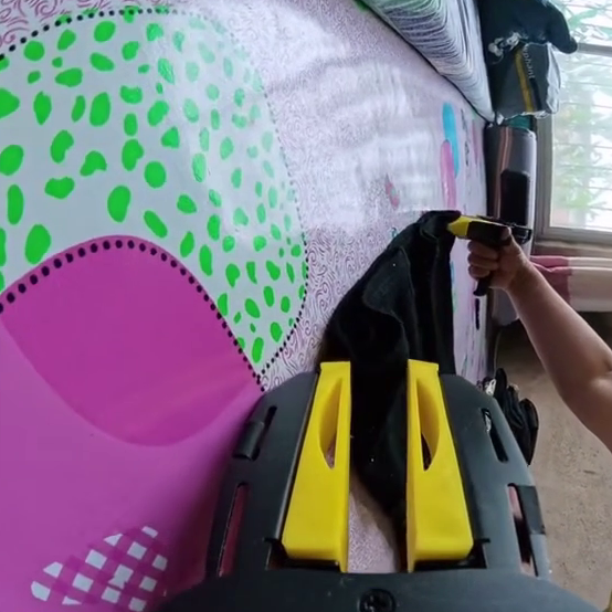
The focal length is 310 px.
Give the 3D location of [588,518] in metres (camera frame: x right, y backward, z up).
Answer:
(1.066, -0.656, -0.804)

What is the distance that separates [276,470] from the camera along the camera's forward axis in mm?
77

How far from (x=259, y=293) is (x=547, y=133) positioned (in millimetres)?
1994

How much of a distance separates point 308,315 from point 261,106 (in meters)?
0.10

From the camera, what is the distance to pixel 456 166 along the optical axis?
53.4 centimetres

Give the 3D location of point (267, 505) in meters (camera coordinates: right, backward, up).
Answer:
(-0.012, -0.067, -0.048)

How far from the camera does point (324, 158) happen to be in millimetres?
171

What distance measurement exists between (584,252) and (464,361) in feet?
4.83

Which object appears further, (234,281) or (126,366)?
(234,281)

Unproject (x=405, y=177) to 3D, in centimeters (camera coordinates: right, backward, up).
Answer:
(9.4, -29.5, 13.4)

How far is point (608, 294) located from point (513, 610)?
6.232 ft

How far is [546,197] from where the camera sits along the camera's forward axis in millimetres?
1436

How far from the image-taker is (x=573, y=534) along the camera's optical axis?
646 millimetres

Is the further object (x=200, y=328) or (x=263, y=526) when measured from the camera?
(x=200, y=328)

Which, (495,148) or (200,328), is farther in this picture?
(495,148)

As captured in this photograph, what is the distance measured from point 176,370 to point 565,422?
1.65m

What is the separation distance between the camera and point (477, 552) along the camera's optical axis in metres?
0.05

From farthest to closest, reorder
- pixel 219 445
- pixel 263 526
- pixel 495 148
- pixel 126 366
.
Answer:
1. pixel 495 148
2. pixel 219 445
3. pixel 126 366
4. pixel 263 526

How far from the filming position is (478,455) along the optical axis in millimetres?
68

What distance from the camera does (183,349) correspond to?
0.335 ft

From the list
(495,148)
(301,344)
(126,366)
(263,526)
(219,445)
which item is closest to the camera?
(263,526)

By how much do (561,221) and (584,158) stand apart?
0.47 m

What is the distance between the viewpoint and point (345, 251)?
195mm
